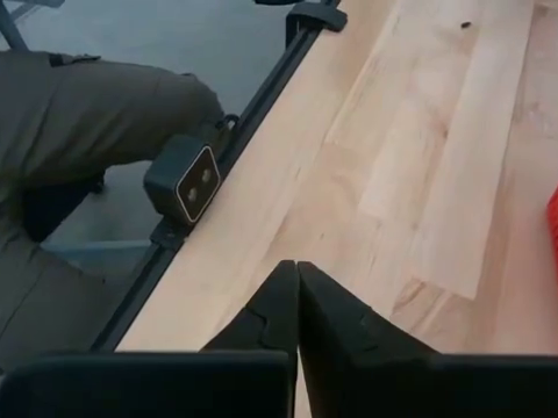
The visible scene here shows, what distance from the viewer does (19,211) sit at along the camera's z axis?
540 millimetres

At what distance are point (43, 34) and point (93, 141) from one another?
1566mm

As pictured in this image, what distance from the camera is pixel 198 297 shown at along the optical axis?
25.0 centimetres

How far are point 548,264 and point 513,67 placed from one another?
207 millimetres

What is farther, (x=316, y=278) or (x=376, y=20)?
(x=376, y=20)

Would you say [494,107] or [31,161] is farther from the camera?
[31,161]

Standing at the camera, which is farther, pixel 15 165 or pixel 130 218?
pixel 130 218

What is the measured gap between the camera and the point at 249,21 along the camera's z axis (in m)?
1.732

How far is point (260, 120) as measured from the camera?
0.334 meters

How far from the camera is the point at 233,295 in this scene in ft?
0.822

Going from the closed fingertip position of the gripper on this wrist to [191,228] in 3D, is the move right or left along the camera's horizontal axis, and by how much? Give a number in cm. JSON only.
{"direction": "left", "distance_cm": 7.0}

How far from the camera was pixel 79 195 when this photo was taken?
0.639m

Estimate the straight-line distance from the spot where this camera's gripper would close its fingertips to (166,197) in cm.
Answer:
15.5

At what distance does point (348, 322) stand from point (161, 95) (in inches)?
23.13

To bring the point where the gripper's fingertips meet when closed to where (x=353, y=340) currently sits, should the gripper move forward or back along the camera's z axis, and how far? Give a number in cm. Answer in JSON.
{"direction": "back", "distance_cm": 4.7}

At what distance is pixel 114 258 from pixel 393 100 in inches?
36.94

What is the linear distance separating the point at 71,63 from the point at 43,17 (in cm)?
159.2

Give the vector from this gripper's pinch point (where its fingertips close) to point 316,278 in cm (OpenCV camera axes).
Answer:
(0.3, -0.3, -1.7)

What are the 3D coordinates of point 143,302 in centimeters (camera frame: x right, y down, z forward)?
(-9.0, 6.2, 24.7)

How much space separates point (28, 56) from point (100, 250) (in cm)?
61.5

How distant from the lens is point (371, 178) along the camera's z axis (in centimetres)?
30.1

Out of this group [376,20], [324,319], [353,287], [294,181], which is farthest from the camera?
[376,20]

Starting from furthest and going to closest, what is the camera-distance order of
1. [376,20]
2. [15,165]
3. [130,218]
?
1. [130,218]
2. [15,165]
3. [376,20]

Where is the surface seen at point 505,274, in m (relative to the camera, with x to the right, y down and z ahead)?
(0.153, 0.045, 0.260)

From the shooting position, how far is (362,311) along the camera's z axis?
2.91 inches

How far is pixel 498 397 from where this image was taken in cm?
3.5

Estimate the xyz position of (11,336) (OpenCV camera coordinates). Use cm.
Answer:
(-30.9, 14.7, 41.8)
